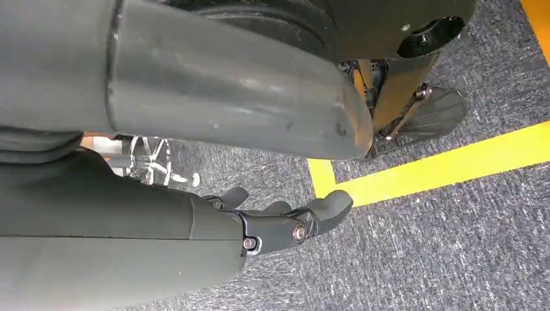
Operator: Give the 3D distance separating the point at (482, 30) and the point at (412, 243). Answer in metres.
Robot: 0.456 metres.
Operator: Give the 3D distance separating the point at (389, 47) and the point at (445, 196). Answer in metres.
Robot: 0.453 metres.
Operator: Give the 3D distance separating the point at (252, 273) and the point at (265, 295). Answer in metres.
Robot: 0.074 metres.
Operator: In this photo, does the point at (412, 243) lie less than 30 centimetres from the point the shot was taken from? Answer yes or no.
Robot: No.
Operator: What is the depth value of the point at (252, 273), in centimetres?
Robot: 85.5 centimetres.
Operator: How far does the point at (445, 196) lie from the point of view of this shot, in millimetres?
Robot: 562 millimetres.
